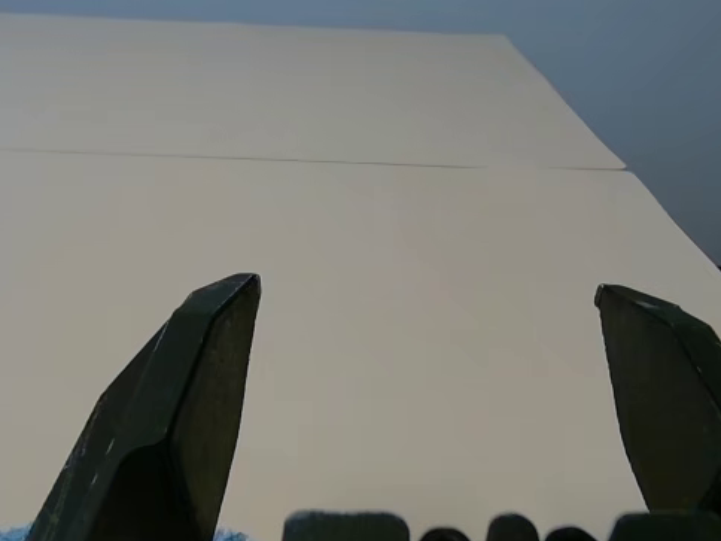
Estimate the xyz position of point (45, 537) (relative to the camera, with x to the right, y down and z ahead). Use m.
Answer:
(-0.034, 0.029, 0.065)

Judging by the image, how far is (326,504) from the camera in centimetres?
21.5

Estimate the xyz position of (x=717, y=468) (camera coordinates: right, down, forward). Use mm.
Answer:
(49, 27, 79)

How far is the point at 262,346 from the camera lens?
0.289 m

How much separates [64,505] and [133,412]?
1.4 centimetres

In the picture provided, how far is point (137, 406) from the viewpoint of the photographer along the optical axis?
0.265ft

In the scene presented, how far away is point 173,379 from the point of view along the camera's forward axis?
3.34 inches

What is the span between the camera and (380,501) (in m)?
0.214

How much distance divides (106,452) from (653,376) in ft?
0.278

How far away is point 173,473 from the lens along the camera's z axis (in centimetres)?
7.9

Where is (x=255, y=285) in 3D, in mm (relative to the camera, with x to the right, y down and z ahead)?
(-21, 3, 120)

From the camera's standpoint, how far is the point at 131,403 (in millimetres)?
81

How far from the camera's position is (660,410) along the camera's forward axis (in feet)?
0.311

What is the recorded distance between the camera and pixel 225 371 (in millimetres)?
102
